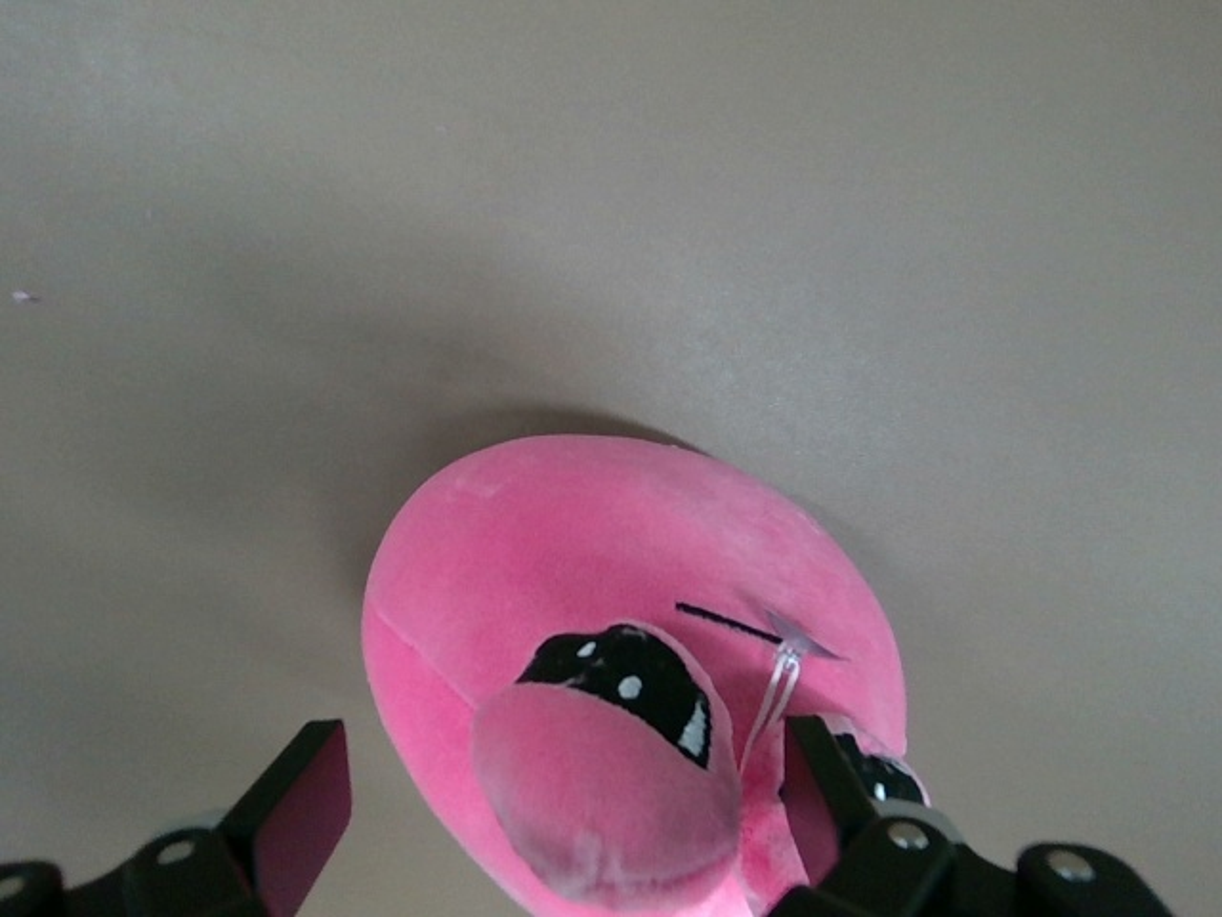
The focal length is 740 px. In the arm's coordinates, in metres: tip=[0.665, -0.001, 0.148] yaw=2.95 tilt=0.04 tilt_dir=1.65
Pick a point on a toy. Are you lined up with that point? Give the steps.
Toy: at (604, 612)
Where the gripper would land: (566, 730)
Error right in the picture ≈ 0.009 m
Error up in the picture ≈ 0.018 m
Picture right, in the arm's axes = (cos(yaw), sin(yaw)) = (cos(2.95), sin(2.95)) = (-0.982, 0.190)
Picture up, in the arm's axes = (-sin(yaw), cos(yaw)) = (-0.190, -0.982)
Move = error right × picture right + error up × picture up = 0.009 × (-0.982, 0.190) + 0.018 × (-0.190, -0.982) = (-0.012, -0.016) m
Target = tip + move = (0.665, -0.001) + (-0.012, -0.016) = (0.653, -0.017) m
Length of the move = √((-0.012)² + (-0.016)²) = 0.02000 m
Lined up (within 0.02 m)? 0.02000 ≥ 0.02, so no
